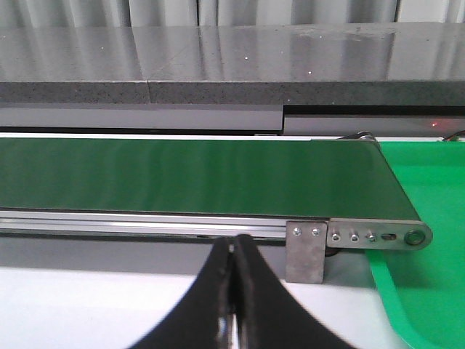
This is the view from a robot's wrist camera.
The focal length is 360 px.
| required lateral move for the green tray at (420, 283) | Right |
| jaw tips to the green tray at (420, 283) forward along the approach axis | 7 inches |
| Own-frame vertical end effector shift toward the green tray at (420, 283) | Down |
